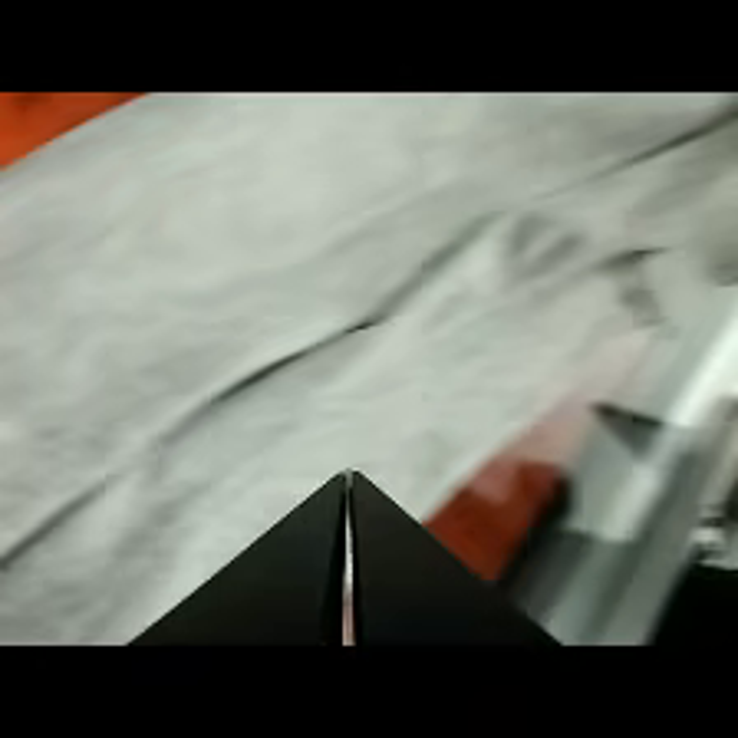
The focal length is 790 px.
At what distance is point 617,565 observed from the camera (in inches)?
17.40

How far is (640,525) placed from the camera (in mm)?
450

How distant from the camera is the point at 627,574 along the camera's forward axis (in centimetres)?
44.9

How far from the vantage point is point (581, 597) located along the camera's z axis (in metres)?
0.42
